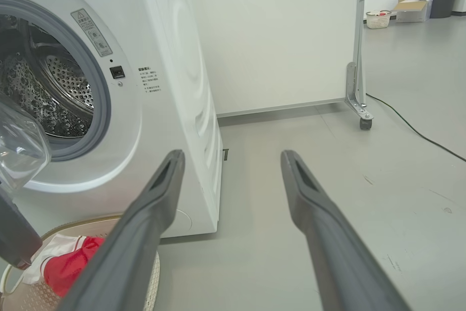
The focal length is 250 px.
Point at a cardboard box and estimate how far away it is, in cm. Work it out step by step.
Pixel: (412, 8)
Edge pixels: (397, 5), (430, 11)
Span in the image = sqrt((430 - 397)^2 + (11 - 5)^2) = 34 px
Physical span ≈ 31.6 cm
Depth = focal length * physical span / span in the image = 250 * 31.6 / 34 = 232.4 cm
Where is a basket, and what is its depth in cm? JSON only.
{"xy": [30, 300], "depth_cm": 49.9}
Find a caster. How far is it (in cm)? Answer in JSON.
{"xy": [365, 123], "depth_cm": 95.9}
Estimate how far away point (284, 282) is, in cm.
51.8
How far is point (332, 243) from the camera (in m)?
0.065
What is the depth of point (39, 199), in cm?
59.5
